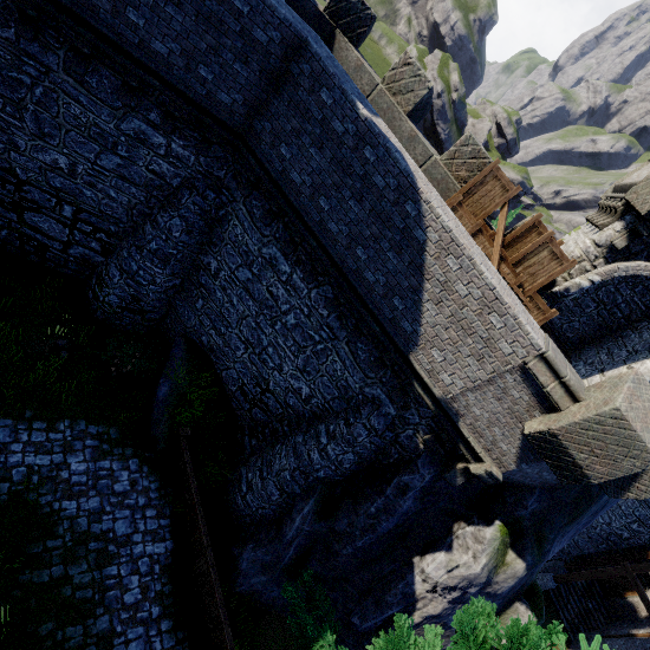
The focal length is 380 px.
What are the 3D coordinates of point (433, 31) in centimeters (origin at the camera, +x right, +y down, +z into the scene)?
(1989, -5414, 7270)

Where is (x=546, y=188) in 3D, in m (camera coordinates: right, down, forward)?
(41.97, -25.76, 73.82)

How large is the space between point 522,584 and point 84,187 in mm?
17460

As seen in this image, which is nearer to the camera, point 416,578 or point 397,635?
point 397,635

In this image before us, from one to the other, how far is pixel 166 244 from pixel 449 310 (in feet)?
27.8

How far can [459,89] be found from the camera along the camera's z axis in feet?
189

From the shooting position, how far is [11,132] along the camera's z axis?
9.62 metres

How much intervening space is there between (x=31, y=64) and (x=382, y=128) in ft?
26.2

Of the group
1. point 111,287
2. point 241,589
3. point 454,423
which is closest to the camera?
point 454,423

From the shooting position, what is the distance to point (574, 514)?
10838 millimetres

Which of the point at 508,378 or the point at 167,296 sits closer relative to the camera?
the point at 508,378

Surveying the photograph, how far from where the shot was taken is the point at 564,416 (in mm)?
7639

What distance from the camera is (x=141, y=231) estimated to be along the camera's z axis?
11685 millimetres

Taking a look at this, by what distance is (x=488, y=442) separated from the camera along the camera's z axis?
8961mm

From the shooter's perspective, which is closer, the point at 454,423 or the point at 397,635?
the point at 397,635

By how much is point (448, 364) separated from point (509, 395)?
1.44 metres

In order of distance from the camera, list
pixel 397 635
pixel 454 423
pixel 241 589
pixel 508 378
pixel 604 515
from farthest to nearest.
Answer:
pixel 604 515, pixel 241 589, pixel 454 423, pixel 508 378, pixel 397 635

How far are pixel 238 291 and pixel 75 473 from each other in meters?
6.79

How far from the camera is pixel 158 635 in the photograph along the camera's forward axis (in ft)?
29.0

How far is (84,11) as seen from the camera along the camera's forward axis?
764 cm

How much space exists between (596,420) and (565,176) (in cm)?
9102

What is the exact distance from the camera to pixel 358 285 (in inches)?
367

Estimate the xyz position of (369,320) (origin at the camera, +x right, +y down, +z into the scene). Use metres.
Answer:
(1.11, -0.09, 9.57)
